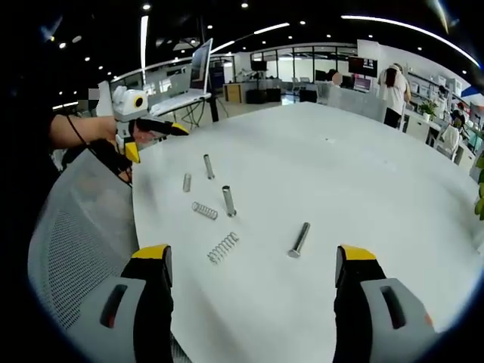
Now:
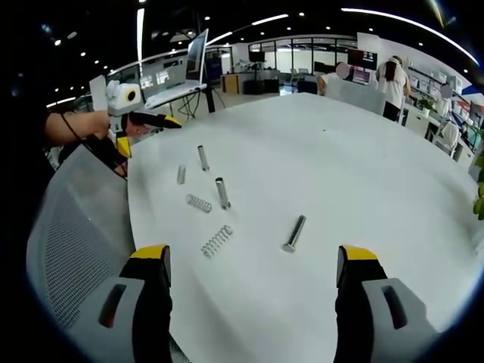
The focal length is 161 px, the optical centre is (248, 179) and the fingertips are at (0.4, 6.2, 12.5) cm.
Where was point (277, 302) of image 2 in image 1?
[279, 309]
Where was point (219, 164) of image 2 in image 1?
[224, 172]
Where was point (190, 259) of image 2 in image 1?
[197, 265]
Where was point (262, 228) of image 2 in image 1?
[268, 234]
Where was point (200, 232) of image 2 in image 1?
[205, 239]
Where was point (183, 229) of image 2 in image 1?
[189, 236]
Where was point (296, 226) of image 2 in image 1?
[301, 233]
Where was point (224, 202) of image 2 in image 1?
[230, 209]
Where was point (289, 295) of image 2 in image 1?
[293, 300]
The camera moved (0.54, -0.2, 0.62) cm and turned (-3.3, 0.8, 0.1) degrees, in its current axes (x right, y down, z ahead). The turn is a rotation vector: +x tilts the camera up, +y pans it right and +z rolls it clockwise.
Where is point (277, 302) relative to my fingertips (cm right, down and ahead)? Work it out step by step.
In image 1: (279, 309)
Lens distortion: too large to triangulate
Estimated depth ≈ 14.0 cm
Right of the camera ≈ 3.2 cm
Down from the camera ≈ 14.0 cm
From the fingertips = (right, down, depth) - fingertips = (3.2, 14.0, 14.0) - (0.4, 6.2, 12.5) = (2.8, 7.8, 1.5) cm
Would the fingertips close on that exact spot? no
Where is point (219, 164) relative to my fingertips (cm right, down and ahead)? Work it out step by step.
In image 1: (224, 172)
Lens distortion: small
Corrected for the turn = (224, 172) rotated by (3.3, -0.8, -0.1) degrees = (222, 163)
Parallax in x = 222 - 219 = 3 px, too small to triangulate
Estimated depth ≈ 36.3 cm
Right of the camera = (x - centre x) · depth / focal length = (219 - 248) · 36.3 / 161 = -6.5 cm
Down from the camera = (y - centre y) · depth / focal length = (164 - 179) · 36.3 / 161 = -3.4 cm
From the fingertips = (right, down, depth) - fingertips = (-6.5, -3.4, 36.3) - (0.4, 6.2, 12.5) = (-6.9, -9.6, 23.8) cm
Would the fingertips close on that exact spot? no
